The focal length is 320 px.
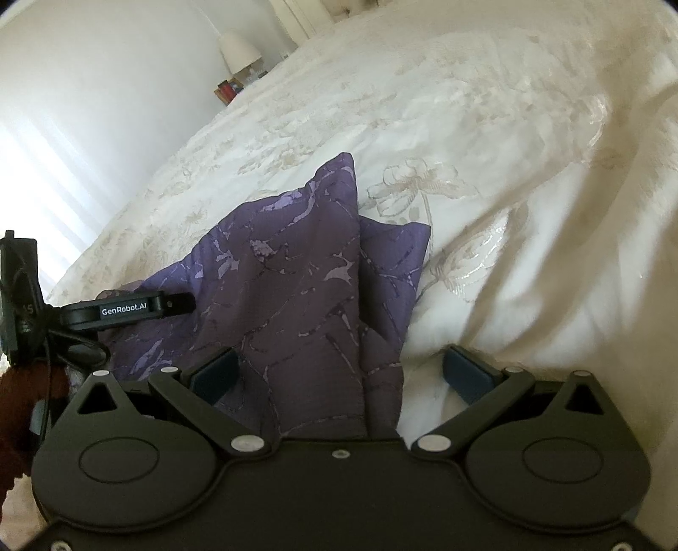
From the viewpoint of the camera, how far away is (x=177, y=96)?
1.291 metres

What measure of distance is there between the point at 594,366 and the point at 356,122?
1.059 feet

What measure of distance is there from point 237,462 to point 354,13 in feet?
4.858

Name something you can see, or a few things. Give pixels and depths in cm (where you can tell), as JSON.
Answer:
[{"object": "white bed cover", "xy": [508, 169], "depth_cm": 17.6}, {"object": "dress", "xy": [296, 296]}]

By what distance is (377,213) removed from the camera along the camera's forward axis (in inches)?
7.94

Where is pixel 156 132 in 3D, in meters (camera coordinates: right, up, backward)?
(-0.950, 0.774, -1.276)

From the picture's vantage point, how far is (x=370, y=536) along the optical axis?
0.035m

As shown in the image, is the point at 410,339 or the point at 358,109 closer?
the point at 410,339

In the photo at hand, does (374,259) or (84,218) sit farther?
(84,218)

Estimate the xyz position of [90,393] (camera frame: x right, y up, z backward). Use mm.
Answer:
(-71, -31, -64)

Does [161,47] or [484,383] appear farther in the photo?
[161,47]

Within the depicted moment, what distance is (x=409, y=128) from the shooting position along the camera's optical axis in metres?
0.260

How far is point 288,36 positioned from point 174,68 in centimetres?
63.6

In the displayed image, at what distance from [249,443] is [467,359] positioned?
0.077 meters

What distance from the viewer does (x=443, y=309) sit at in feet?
0.446

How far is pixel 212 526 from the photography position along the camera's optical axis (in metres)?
0.035

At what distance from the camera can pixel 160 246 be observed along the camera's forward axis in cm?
37.4

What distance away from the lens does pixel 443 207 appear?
17.9cm
